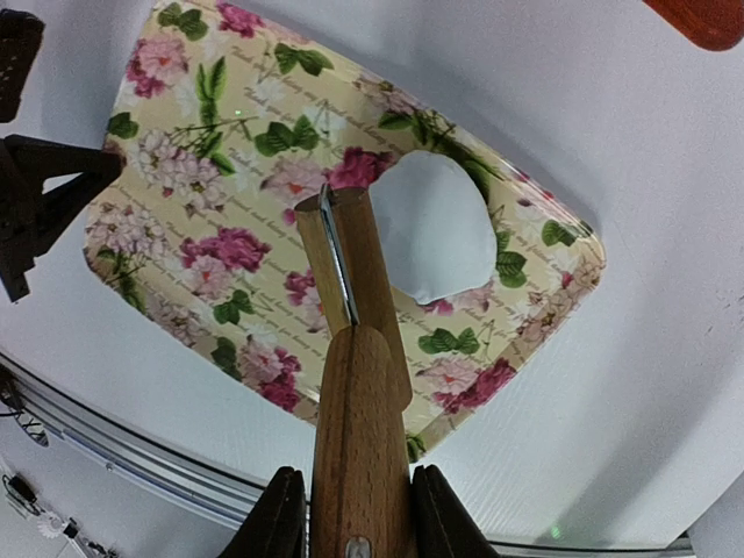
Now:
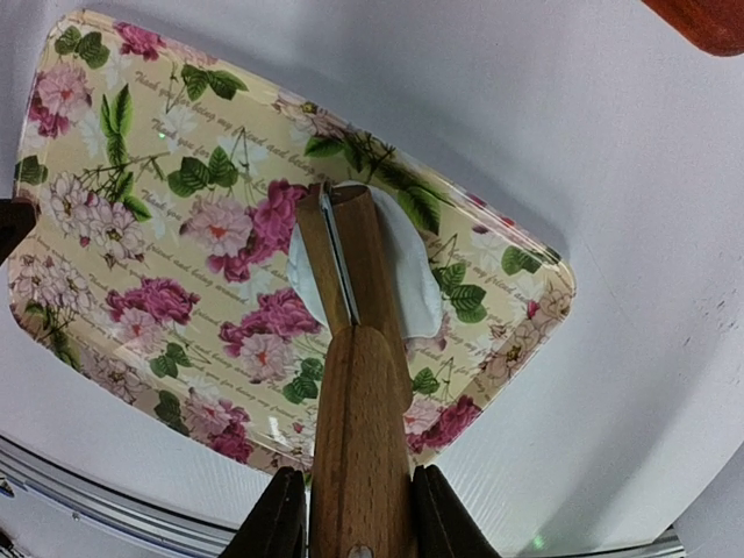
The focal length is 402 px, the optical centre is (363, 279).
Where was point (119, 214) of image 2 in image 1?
[204, 168]
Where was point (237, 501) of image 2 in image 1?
[276, 455]
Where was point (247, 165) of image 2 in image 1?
[327, 132]
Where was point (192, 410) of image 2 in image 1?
[247, 358]
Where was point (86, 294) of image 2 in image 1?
[161, 241]
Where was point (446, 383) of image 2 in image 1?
[486, 344]
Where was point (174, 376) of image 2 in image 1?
[236, 322]
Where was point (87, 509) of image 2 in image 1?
[123, 460]
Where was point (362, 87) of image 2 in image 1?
[429, 74]
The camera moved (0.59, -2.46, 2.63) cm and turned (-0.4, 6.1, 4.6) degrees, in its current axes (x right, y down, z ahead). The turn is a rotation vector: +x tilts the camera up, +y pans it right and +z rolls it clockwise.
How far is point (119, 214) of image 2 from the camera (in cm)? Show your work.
In image 1: (204, 168)
Lens distortion: too large to triangulate
Depth: about 18.3 cm
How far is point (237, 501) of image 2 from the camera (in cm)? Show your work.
In image 1: (276, 455)
Lens distortion: too large to triangulate
Depth: about 28.5 cm
